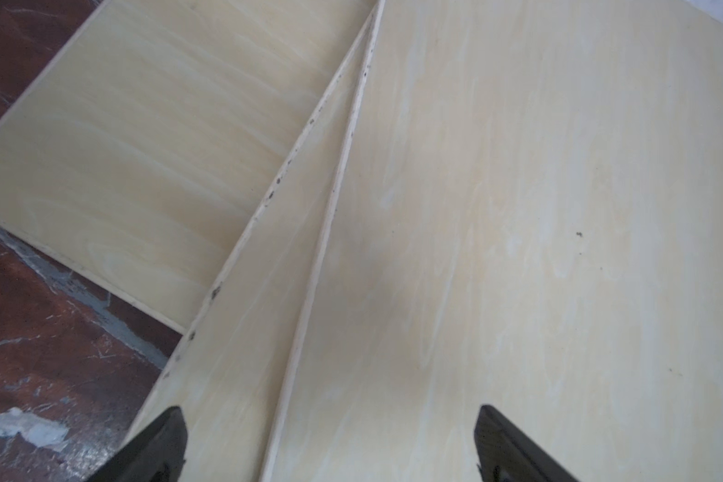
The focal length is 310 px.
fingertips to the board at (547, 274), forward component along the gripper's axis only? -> Projected onto the approach axis, the distance from the fingertips to the board at (547, 274) comes to 7.3 centimeters.
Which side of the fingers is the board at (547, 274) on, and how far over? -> Lining my fingers up with the board at (547, 274) takes a sideways move of 11.2 centimeters right.
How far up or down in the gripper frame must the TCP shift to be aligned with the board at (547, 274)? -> The up/down move of the end effector in its own frame that lines it up with the board at (547, 274) is 0.5 centimeters up.
